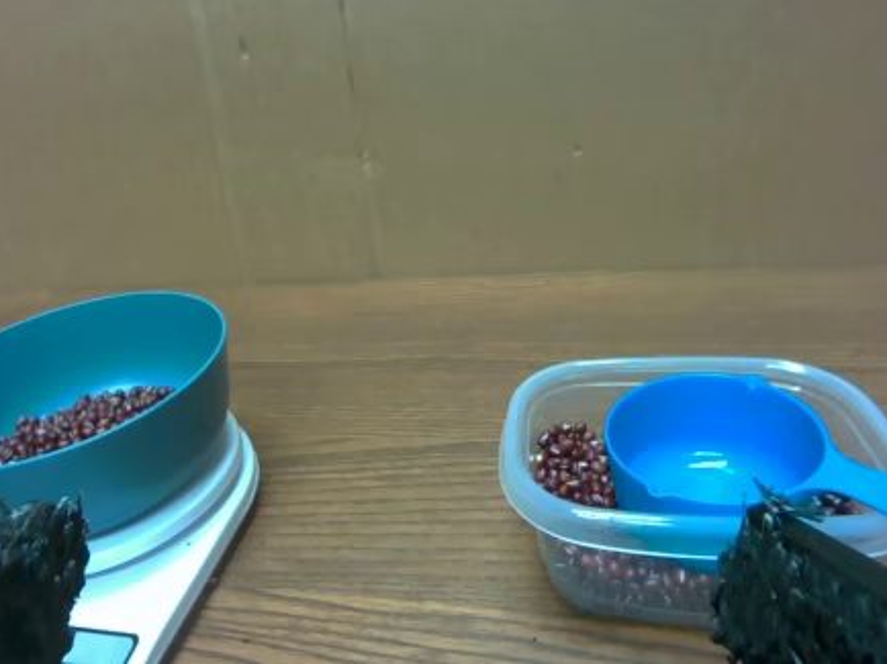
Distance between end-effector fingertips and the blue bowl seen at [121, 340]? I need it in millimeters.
around 374 millimeters
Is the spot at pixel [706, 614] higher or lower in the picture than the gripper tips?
lower
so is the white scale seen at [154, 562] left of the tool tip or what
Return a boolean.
true
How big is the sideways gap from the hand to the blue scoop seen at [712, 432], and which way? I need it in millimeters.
142 millimeters right
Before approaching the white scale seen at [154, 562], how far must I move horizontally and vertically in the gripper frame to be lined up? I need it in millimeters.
125 millimeters left; 177 millimeters down
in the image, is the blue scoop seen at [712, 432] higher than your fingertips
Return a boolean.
true
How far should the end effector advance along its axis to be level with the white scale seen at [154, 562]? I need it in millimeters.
around 161 millimeters
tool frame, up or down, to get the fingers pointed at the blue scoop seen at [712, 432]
down
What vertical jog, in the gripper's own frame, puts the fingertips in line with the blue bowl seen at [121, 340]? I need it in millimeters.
130 millimeters down
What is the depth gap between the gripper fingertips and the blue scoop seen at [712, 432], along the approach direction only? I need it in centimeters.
around 19.1 centimeters
